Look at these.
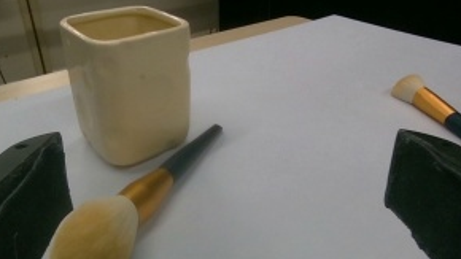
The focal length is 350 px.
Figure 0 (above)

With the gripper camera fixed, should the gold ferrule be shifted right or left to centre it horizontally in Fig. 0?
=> right
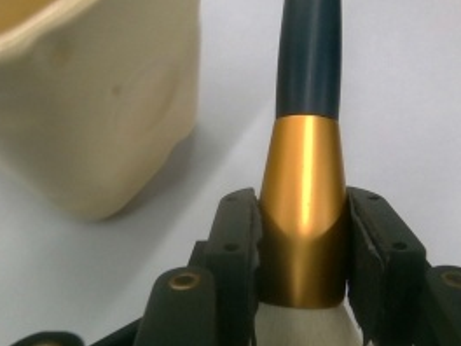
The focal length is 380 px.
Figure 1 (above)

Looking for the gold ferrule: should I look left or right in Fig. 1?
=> right
